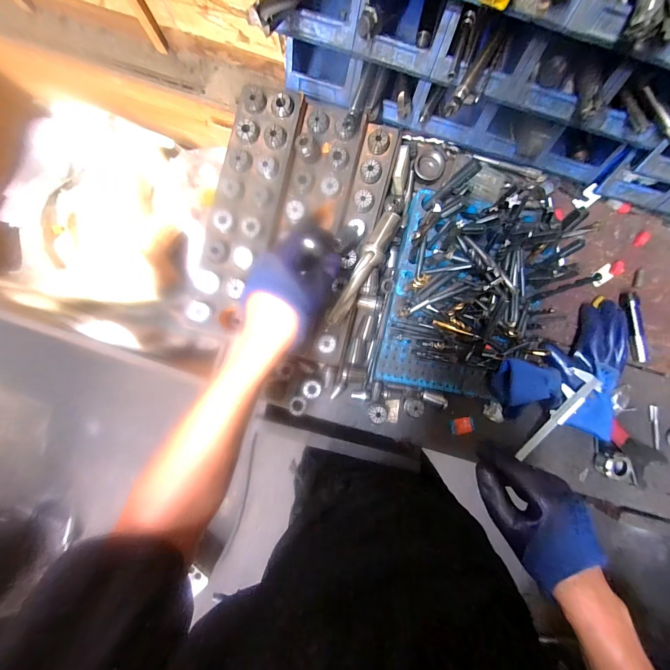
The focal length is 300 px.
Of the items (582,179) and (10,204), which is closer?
(582,179)

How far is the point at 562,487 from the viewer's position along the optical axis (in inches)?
12.90

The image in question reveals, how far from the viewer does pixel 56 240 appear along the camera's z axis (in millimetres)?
832

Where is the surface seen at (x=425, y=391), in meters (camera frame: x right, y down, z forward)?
(0.149, 0.094, 0.488)

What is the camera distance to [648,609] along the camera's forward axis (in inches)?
49.90

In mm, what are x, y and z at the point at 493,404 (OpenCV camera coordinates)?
(269, 118, 500)

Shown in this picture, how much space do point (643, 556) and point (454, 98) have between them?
1962 millimetres

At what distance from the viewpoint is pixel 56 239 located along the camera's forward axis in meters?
0.83

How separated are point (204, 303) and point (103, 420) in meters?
1.36

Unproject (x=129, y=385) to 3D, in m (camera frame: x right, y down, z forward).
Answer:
(-0.991, 0.241, 1.424)

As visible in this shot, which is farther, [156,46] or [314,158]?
[156,46]

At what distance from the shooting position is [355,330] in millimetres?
491

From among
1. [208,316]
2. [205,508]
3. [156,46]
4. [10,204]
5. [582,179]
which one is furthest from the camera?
[10,204]

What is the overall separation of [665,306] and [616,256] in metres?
0.12

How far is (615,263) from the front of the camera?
49.7 cm

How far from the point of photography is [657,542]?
125.8 cm

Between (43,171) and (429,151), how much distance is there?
3.385ft

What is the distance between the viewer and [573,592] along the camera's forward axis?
0.28 m

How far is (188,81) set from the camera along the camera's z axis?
0.57m

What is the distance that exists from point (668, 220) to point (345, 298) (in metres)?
0.56

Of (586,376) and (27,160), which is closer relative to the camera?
(586,376)

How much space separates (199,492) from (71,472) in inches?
59.21

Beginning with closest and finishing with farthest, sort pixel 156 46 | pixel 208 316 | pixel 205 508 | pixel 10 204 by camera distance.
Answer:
pixel 205 508 → pixel 208 316 → pixel 156 46 → pixel 10 204
